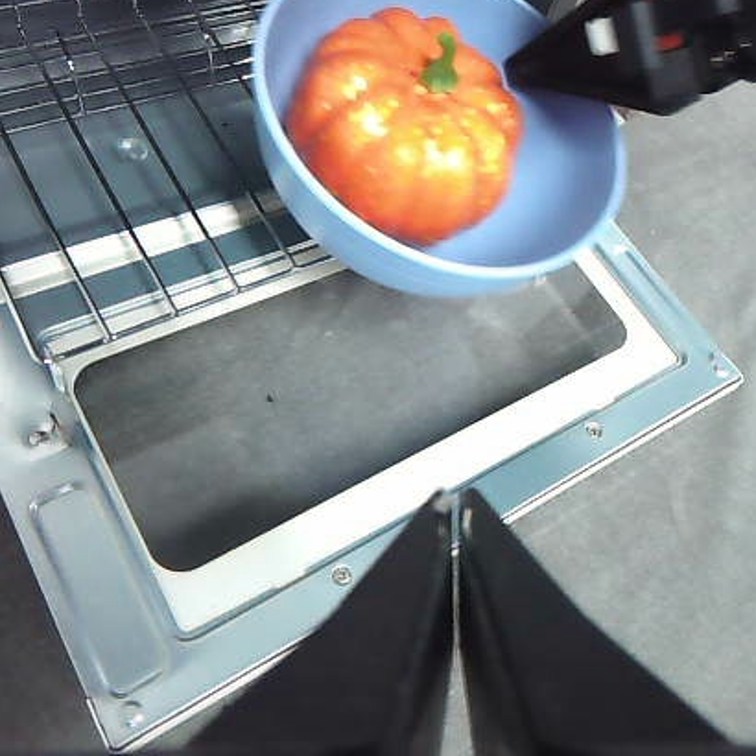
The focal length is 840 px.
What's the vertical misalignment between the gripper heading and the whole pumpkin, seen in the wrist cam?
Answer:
3 cm up
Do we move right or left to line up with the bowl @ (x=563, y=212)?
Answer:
right
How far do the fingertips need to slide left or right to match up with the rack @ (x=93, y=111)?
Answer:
17 cm left
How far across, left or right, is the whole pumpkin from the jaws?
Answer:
2 cm left
